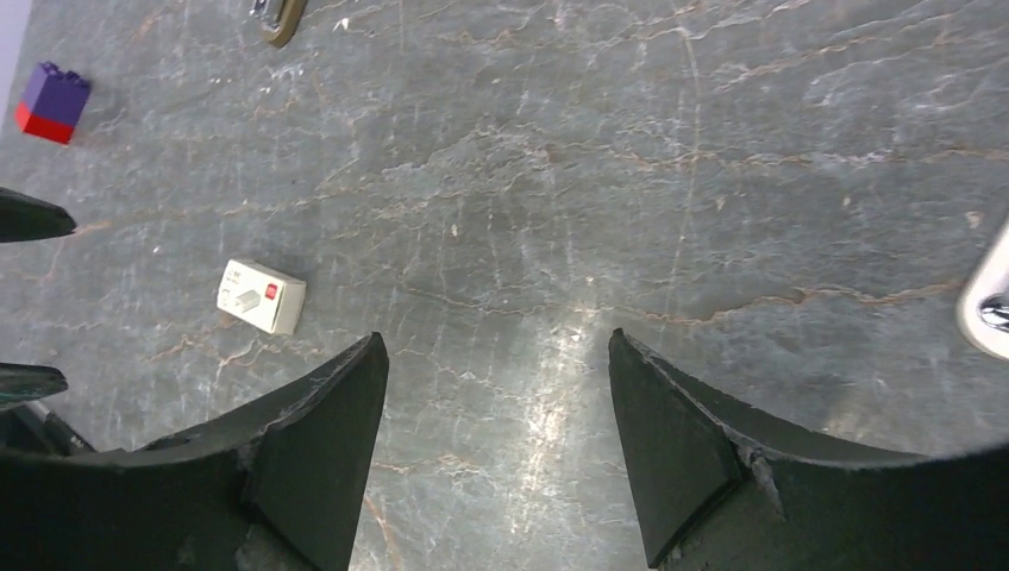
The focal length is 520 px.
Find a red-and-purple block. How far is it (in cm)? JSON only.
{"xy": [57, 89], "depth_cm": 44.6}
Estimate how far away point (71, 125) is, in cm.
46.7
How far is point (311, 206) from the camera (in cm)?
29.9
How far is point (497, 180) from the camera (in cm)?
23.9
